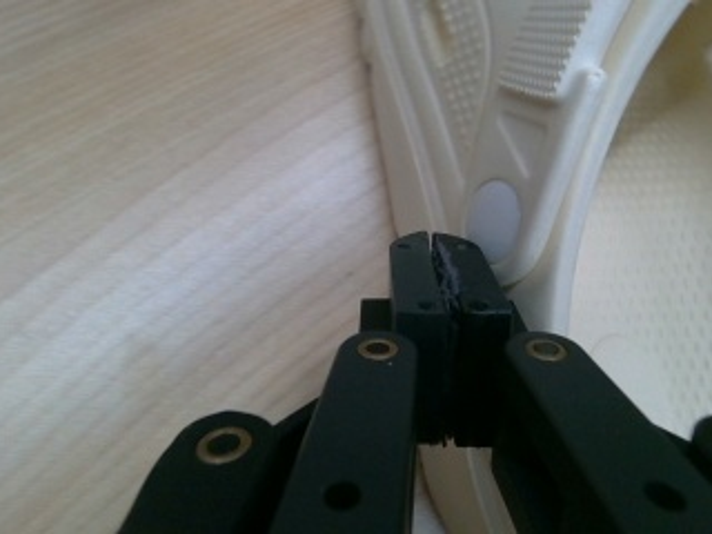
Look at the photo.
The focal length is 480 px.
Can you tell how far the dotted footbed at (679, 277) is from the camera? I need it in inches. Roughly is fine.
6
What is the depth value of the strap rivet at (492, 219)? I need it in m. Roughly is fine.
0.10
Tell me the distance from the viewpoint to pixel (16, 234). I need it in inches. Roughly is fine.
5
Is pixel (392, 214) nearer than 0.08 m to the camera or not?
No
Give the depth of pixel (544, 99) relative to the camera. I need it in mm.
88
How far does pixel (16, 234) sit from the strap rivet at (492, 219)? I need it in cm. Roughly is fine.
12
